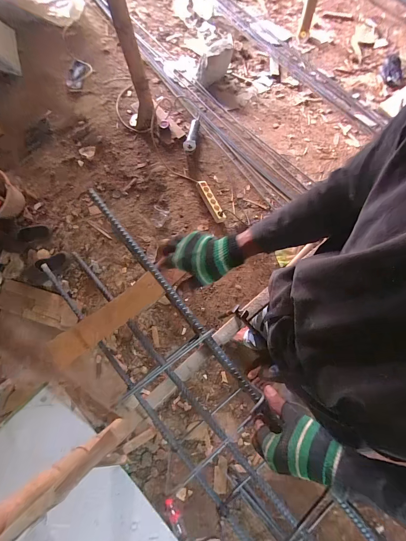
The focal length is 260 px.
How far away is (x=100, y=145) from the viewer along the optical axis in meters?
1.580

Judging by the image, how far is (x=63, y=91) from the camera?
159.1cm

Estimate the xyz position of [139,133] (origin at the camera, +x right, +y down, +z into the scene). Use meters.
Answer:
(-0.381, -0.829, 1.593)

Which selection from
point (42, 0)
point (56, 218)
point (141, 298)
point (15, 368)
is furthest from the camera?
point (42, 0)

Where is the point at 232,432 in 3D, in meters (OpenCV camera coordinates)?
(0.138, 0.772, 1.256)

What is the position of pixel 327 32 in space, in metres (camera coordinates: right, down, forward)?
(0.883, -1.690, 1.878)

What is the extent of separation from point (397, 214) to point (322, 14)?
2517 millimetres

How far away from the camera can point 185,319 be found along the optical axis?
1.378 m

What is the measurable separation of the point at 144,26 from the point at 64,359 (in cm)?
216.8

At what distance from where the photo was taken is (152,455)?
1254mm

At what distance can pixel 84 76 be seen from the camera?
170.3 centimetres

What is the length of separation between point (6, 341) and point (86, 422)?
23.43 inches

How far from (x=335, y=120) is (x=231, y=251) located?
65.20 inches

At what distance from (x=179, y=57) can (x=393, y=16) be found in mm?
1524

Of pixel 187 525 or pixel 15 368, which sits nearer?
pixel 187 525

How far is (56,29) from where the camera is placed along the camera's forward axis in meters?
1.712

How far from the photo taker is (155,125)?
1538 millimetres

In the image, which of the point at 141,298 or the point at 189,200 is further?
the point at 189,200

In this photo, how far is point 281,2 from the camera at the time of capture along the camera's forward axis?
1.914 metres

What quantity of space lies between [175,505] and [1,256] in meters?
1.560

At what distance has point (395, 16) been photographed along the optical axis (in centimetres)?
183.6

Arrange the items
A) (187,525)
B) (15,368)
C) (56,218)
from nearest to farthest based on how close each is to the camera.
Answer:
1. (187,525)
2. (15,368)
3. (56,218)

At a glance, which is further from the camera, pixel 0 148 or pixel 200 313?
pixel 0 148
